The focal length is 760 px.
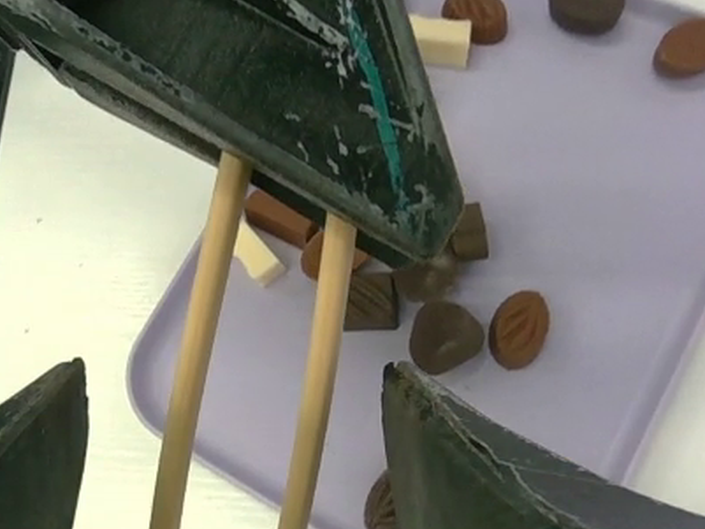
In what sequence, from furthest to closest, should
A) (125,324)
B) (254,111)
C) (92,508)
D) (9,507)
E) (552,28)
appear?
(552,28) > (125,324) > (92,508) > (254,111) > (9,507)

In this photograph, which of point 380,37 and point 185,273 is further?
point 185,273

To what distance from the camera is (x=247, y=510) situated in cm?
34.3

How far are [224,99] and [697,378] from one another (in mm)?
301

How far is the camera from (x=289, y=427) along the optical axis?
0.352 meters

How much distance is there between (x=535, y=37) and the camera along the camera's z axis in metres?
0.409

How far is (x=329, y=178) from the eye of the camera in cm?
12.3

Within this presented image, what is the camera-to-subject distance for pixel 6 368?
370mm

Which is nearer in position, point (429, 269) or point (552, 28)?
point (429, 269)

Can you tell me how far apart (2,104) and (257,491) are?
0.873ft

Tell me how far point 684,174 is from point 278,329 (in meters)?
0.204

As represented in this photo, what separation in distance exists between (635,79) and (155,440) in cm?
29.3

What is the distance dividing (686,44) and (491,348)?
17.3 centimetres

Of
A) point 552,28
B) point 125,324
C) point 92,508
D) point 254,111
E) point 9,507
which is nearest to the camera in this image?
point 9,507

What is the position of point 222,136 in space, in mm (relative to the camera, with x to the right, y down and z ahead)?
(-21, -20, 118)

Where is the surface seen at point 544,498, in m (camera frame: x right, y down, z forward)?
(0.020, 0.025, 0.084)

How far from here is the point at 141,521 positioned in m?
0.343

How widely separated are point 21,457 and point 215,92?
61 mm

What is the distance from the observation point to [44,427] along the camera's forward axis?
108 millimetres

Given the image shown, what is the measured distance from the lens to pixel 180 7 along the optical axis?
116 millimetres

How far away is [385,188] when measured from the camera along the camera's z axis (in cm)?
12.4

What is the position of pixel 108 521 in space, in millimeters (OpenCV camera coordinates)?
(-116, 122, 344)

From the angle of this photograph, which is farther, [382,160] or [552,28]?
[552,28]
